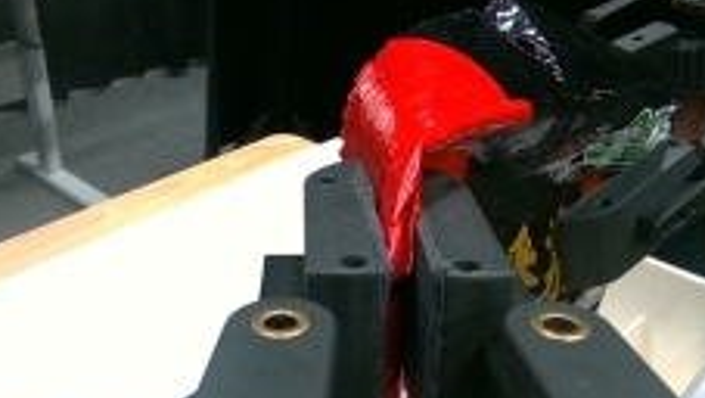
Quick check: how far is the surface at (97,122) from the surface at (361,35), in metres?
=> Roughly 1.173 metres.
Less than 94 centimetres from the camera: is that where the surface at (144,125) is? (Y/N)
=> N.
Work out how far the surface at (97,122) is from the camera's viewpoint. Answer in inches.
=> Roughly 91.0 inches.
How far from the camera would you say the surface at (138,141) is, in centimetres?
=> Roughly 220.6 centimetres.
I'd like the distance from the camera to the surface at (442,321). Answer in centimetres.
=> Roughly 7.8 centimetres.
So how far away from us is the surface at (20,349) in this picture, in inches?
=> Roughly 15.7 inches.
